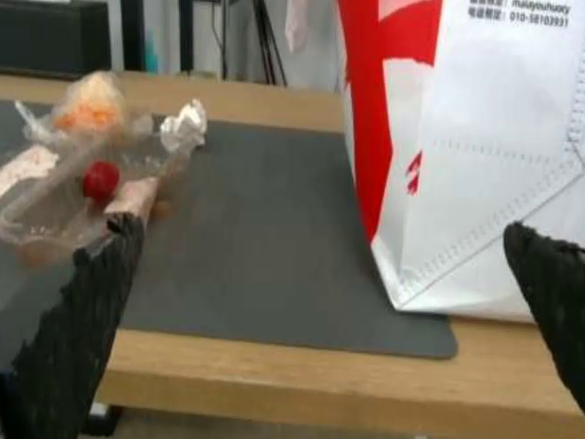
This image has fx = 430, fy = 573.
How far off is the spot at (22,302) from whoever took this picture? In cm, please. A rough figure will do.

It's roughly 9 centimetres from the lens.

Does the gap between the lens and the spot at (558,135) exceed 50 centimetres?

No

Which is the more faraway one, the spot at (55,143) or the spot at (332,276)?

The spot at (55,143) is deeper.

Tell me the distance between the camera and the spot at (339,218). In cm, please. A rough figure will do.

Approximately 44 centimetres.

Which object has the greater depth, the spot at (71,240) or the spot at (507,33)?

The spot at (71,240) is the farther one.

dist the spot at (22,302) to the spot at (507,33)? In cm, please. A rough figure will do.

Looks like 28 centimetres.

